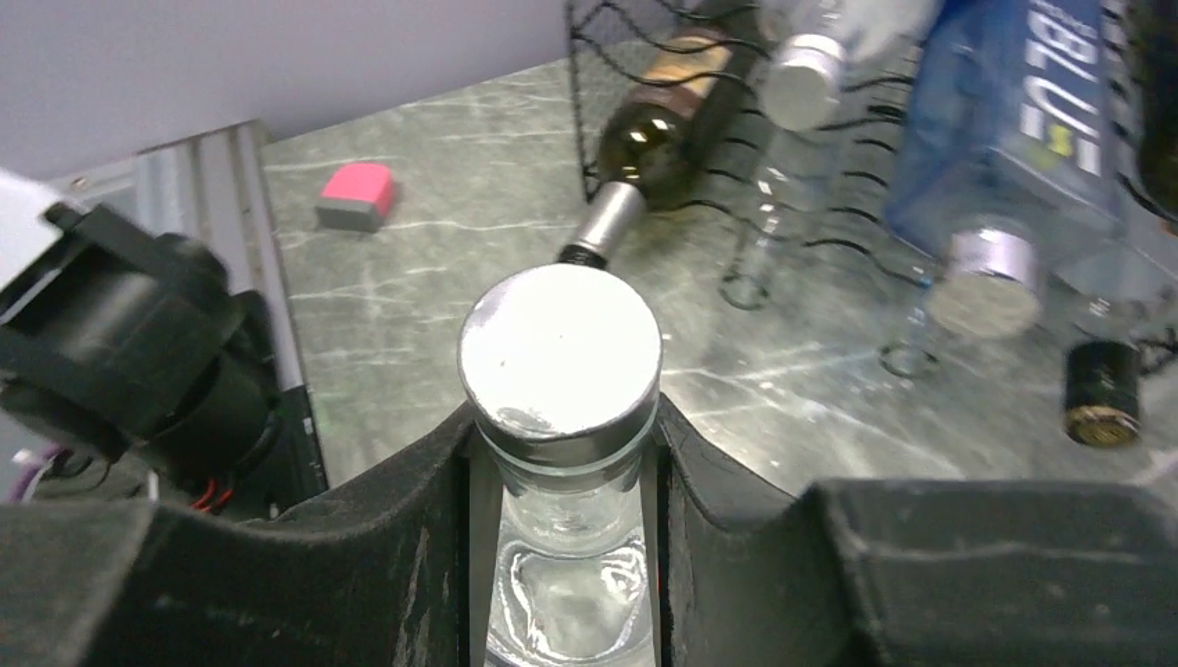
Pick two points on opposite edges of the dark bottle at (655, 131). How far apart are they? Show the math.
Actual span ≈ 6.6 cm
Endpoints: (617, 108), (705, 161)
Span in the image = √((705 − 617)² + (161 − 108)²) = 103 px
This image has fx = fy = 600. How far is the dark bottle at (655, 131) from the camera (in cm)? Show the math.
Distance from the camera = focal length × actual span / span in the image = 600 × 6.6 / 103 = 38.4 cm
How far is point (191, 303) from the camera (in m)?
0.241
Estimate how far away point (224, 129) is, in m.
0.501
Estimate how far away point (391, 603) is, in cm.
6.4
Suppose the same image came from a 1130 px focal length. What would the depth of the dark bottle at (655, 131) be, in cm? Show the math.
Distance from the camera = focal length × actual span / span in the image = 1130 × 6.6 / 103 = 72.4 cm
